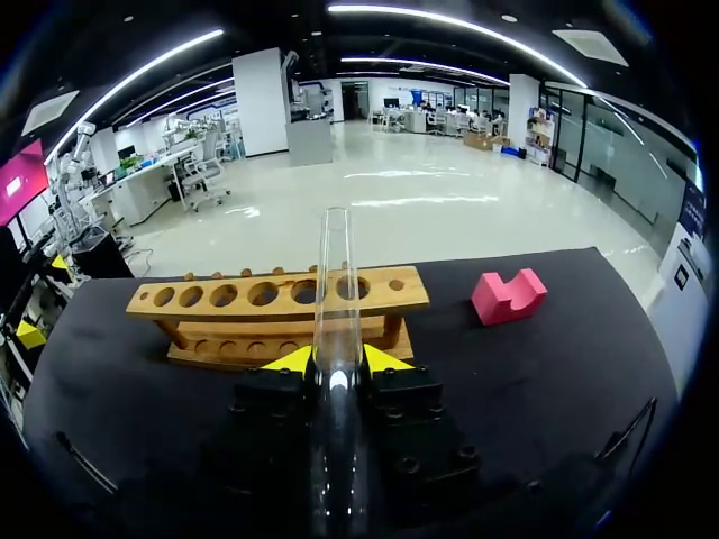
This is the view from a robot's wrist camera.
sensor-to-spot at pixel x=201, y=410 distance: 0.5 ft
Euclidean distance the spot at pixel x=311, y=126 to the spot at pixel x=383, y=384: 12.4 ft
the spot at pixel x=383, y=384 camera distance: 0.2 ft
